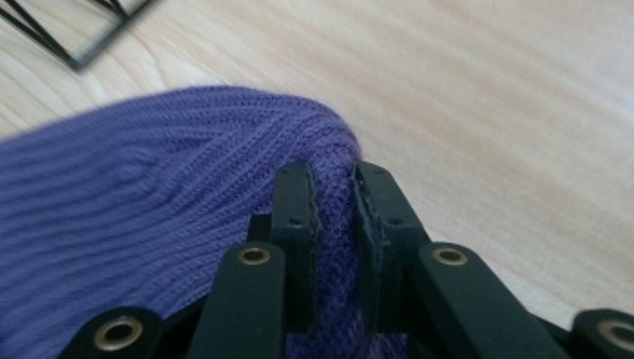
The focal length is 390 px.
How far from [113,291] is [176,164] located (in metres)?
0.047

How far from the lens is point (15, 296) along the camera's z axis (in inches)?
4.70

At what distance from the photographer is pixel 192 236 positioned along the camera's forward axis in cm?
12.9

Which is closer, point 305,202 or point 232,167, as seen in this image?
point 305,202

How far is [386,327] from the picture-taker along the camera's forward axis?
0.082m

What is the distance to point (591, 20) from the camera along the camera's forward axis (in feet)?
0.576

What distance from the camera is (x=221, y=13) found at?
180 mm

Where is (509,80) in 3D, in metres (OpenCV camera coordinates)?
(0.080, -0.041, 0.165)

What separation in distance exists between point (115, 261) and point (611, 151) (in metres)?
0.184

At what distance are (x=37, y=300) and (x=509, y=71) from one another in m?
0.194

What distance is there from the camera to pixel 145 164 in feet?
0.463

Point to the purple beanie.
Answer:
(138, 223)

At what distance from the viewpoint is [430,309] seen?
0.066 metres

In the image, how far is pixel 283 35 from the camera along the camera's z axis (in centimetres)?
17.5

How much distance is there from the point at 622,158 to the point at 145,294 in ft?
0.578

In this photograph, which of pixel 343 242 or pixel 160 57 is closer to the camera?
pixel 343 242

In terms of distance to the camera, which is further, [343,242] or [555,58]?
[555,58]

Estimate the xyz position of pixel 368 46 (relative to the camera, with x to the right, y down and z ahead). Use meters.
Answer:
(0.022, -0.058, 0.172)
